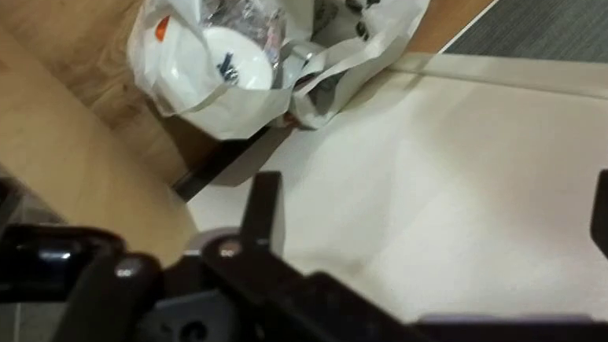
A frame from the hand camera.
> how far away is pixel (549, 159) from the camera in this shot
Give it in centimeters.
49.7 cm or so.
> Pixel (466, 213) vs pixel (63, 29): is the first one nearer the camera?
yes
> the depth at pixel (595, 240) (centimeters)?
15.9 cm or so.
